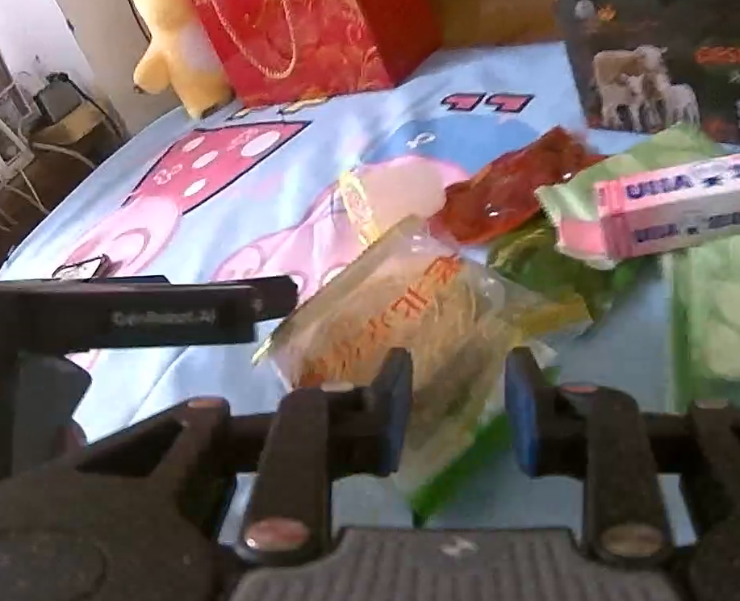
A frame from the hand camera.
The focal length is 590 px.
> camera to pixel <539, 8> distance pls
It's roughly 0.455 metres from the lens.
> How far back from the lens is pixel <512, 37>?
Close to 0.483 metres.
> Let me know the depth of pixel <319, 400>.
Looks like 0.094 metres.
